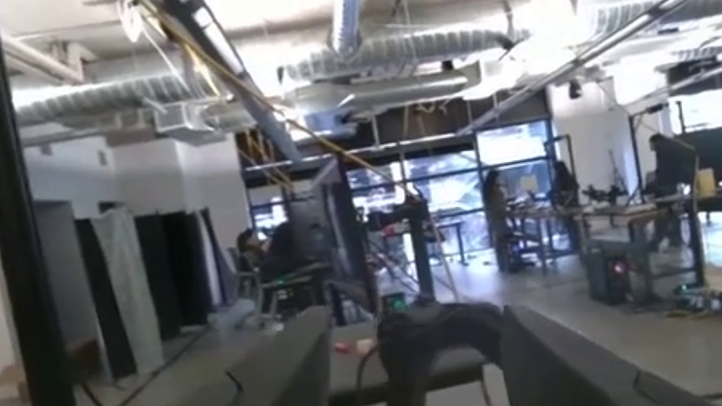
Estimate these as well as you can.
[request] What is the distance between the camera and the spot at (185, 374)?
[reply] 4.81m
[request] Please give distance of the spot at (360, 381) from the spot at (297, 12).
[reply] 3.81m
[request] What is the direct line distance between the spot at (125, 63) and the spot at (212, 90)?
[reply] 0.71m
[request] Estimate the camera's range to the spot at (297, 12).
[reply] 4.37m
